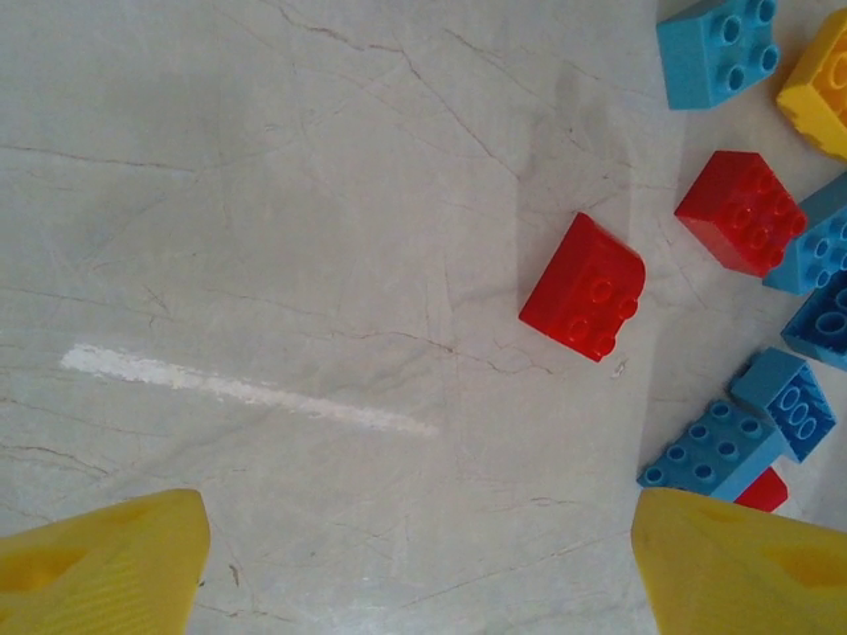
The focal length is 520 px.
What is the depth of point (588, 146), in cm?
19.2
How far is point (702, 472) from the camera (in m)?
0.251
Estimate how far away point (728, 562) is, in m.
0.066
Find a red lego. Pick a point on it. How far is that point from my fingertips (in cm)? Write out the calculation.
Where the fingertips would meet: pixel (420, 515), depth ≈ 9.3 cm
Red lego: pixel (584, 298), depth ≈ 18.8 cm
Ahead = object depth - fingertip depth = 18.8 - 9.3 = 9.5 cm
Right of the fingertips ≈ 6.0 cm
Down from the fingertips ≈ -4.3 cm
Distance = sqrt(ahead^2 + right^2 + down^2) = sqrt(9.5^2 + 6.0^2 + (-4.3)^2) = 12.0 cm
